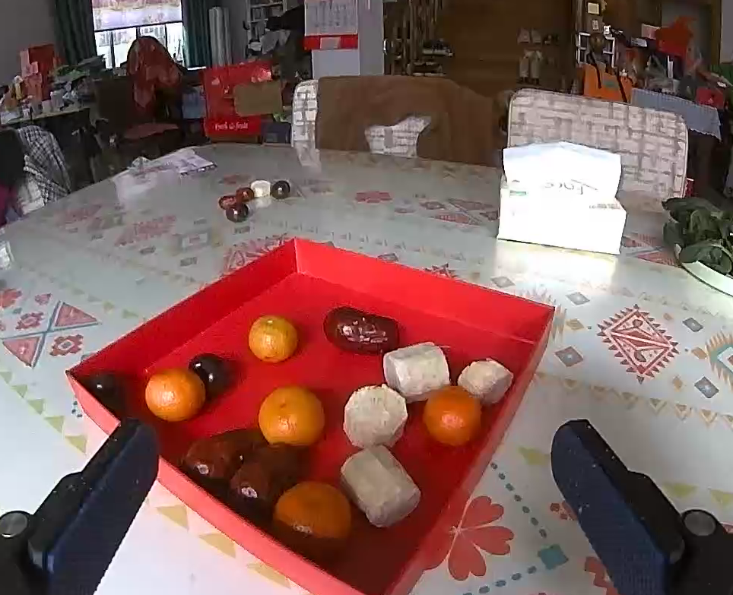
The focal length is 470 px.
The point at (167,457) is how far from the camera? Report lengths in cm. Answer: Close to 23.4 cm.
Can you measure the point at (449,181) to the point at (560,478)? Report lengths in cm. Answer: 60.7 cm or so.
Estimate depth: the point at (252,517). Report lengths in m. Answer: The camera is 0.190 m from the point at (252,517).
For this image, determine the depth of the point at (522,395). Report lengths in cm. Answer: Somewhere near 26.7 cm.
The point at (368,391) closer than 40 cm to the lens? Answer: yes
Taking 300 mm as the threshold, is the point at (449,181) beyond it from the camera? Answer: yes
